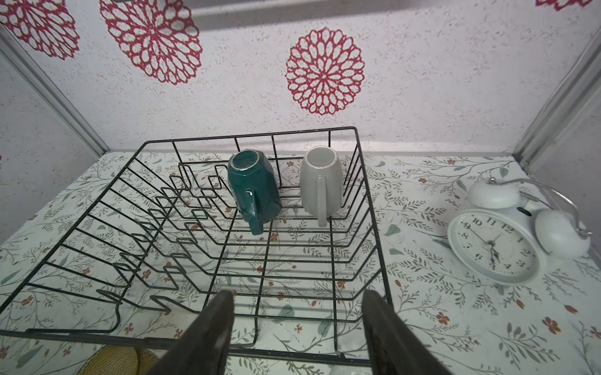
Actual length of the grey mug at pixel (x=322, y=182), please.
125 mm.
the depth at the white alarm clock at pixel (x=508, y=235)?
Looks like 265 mm.
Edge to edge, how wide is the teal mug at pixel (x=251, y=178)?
It measures about 73 mm.
